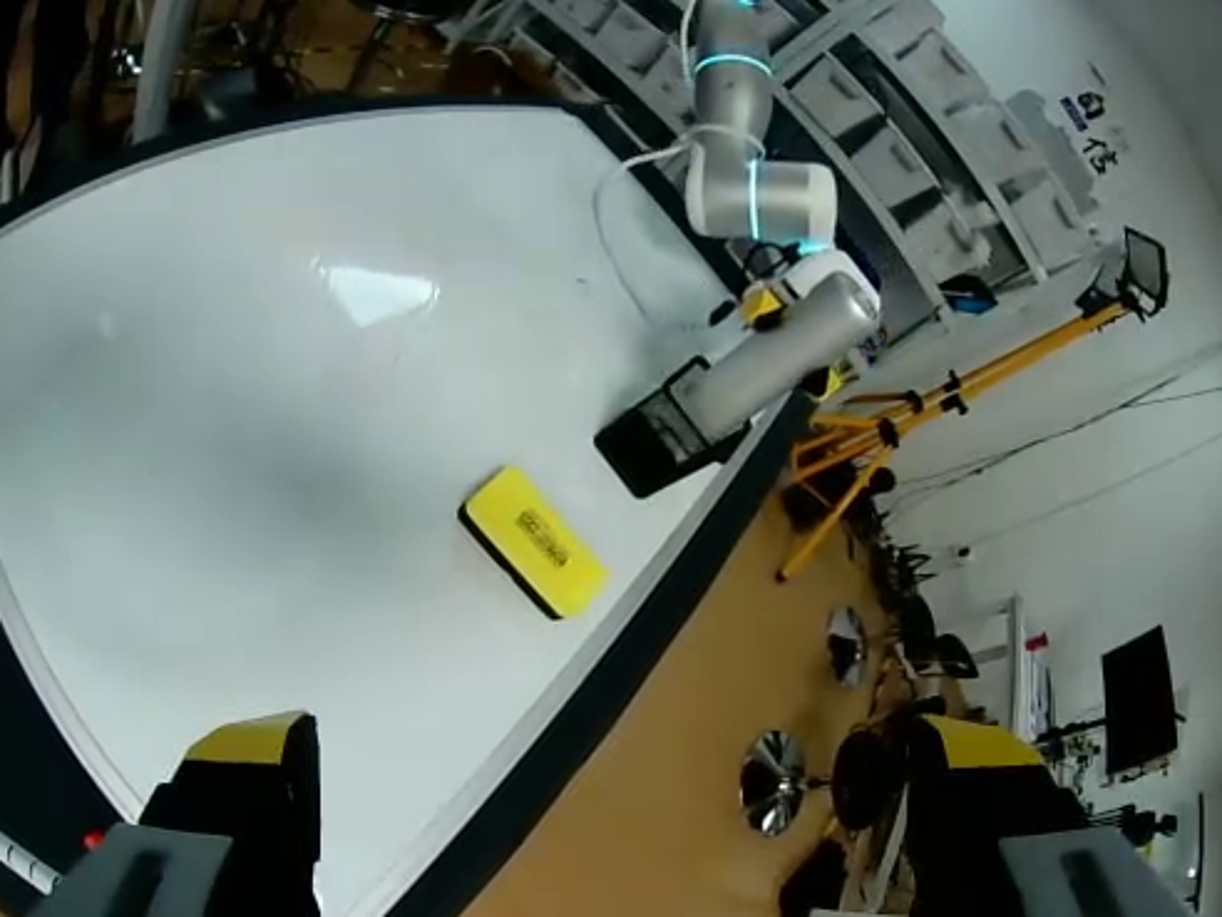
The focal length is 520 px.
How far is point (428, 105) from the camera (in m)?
0.484
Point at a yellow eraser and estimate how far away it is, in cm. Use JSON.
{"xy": [510, 518], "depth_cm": 35.2}
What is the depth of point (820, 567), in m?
2.166
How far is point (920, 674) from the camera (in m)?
1.751
